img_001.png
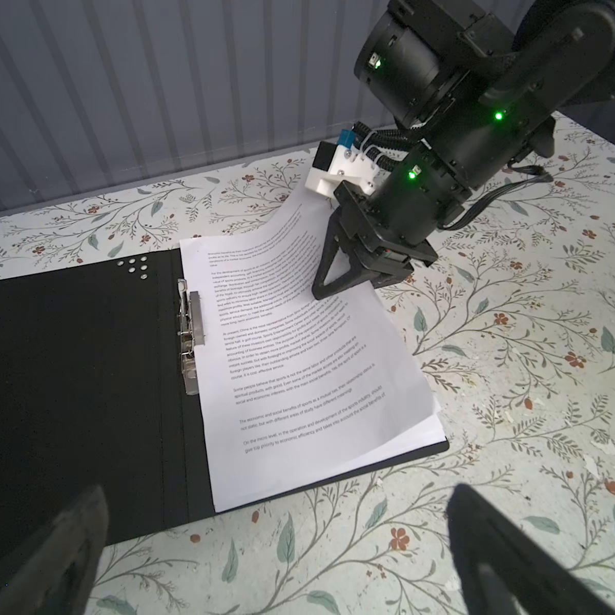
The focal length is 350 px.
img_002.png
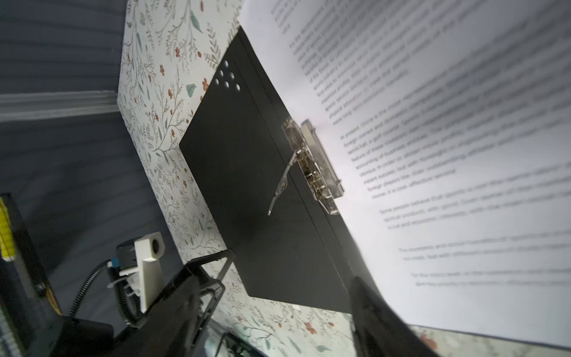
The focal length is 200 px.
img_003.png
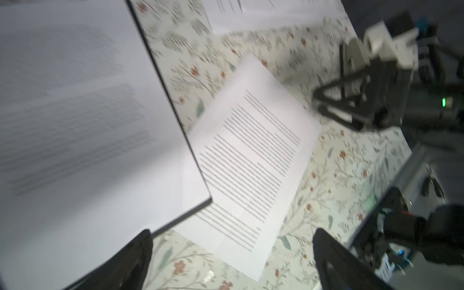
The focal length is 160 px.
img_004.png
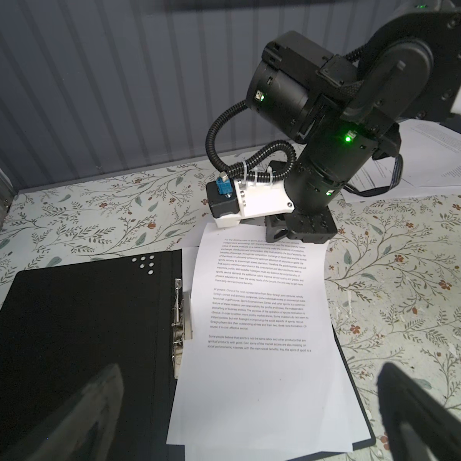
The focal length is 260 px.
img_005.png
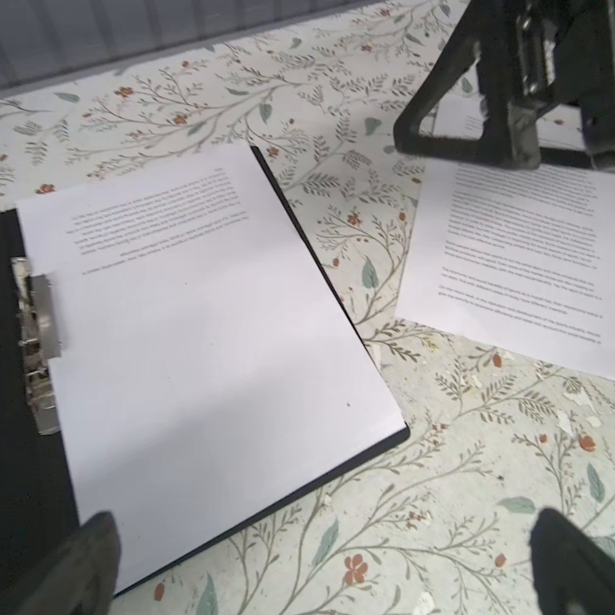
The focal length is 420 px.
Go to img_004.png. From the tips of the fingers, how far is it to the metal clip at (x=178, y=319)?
313 millimeters

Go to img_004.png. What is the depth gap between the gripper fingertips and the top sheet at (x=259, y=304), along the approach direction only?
249 millimeters

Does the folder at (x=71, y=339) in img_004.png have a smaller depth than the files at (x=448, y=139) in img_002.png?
no

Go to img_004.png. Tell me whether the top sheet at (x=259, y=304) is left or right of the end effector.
right

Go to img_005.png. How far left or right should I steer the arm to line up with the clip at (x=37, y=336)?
left by 204 millimeters

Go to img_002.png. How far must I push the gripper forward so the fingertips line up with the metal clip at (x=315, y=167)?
115 millimeters

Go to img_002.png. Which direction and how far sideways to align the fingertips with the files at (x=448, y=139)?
right by 108 millimeters

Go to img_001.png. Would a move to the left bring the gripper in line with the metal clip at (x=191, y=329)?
yes

